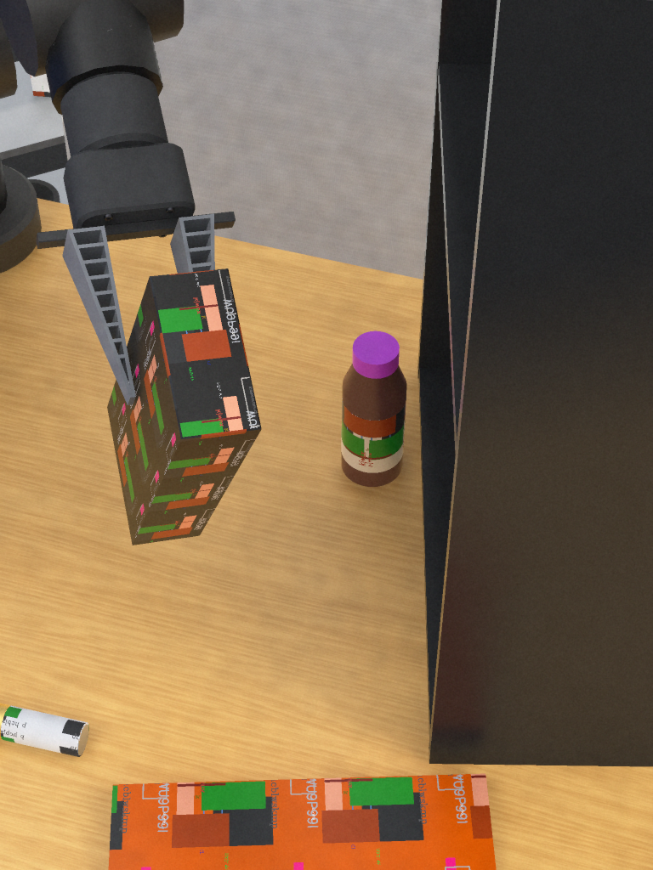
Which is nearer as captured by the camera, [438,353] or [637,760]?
[637,760]

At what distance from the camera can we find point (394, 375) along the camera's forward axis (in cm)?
112.8

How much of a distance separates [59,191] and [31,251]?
4.068 feet

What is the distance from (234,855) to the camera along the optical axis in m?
0.994

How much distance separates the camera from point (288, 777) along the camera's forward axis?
41.14 inches

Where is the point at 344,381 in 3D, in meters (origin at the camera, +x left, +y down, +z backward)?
(-0.012, -0.035, -1.143)

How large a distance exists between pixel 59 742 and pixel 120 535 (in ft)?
0.560

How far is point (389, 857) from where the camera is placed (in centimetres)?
99.3

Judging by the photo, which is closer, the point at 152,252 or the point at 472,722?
the point at 472,722

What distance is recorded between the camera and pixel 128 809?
1.013 meters

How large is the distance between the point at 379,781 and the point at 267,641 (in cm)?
13.0

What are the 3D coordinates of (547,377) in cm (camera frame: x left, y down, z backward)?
(-10.0, -2.6, -79.5)

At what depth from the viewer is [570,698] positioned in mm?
996

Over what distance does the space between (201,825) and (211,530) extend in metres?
0.228

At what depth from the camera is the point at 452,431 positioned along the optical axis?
3.976ft

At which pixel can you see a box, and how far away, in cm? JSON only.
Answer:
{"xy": [183, 406], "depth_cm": 82.4}

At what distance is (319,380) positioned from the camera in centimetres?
125.8
